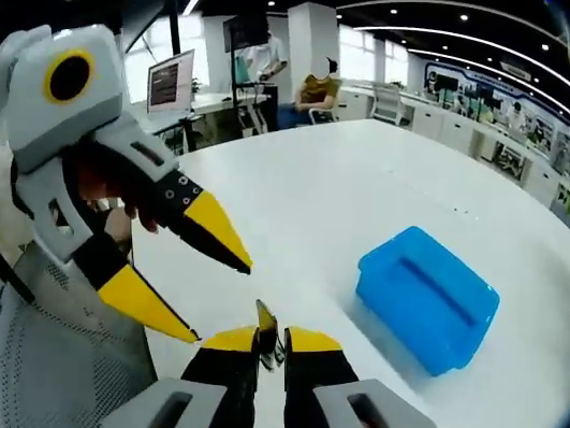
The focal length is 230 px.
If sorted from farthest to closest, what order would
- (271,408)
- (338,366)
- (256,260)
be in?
(256,260), (271,408), (338,366)

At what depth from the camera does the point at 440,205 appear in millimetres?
410

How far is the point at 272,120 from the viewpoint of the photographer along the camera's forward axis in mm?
2221

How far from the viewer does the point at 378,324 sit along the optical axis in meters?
0.221

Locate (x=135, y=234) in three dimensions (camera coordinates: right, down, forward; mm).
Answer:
(-273, 39, 351)

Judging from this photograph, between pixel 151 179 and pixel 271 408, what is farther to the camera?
pixel 271 408

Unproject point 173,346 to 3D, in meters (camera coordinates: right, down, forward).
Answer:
(-0.121, 0.147, 0.197)

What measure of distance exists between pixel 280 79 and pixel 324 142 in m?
4.211

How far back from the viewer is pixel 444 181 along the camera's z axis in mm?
505

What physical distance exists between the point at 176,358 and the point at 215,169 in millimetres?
465

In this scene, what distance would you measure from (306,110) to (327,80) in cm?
37.5

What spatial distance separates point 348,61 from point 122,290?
546.7 cm

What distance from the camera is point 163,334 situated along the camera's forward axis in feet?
0.676

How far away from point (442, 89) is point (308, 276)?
5.111 meters

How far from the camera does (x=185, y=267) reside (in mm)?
294

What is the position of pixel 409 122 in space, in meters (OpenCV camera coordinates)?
(1.532, -1.107, 2.300)

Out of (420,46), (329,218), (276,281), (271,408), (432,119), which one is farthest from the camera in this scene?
(420,46)

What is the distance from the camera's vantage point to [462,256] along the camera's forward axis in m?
0.291

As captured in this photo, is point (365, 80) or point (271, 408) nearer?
point (271, 408)

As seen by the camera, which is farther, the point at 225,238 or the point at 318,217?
the point at 318,217

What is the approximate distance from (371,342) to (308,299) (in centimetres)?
9.2

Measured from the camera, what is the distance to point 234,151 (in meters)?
0.666

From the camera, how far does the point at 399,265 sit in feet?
0.932
